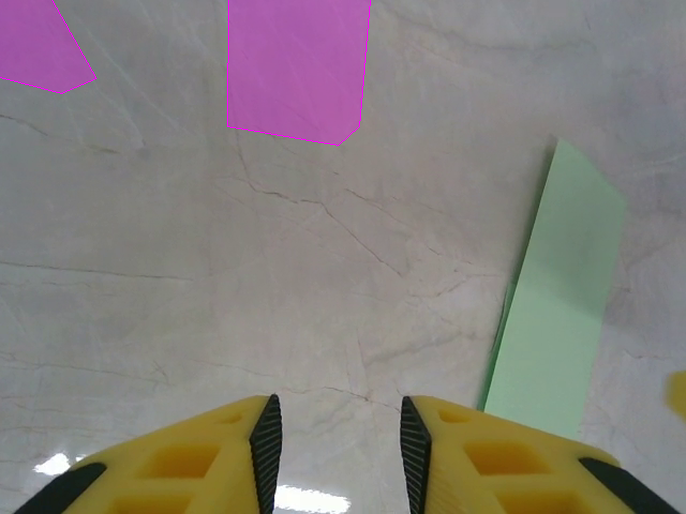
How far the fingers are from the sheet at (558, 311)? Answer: 24.2 cm
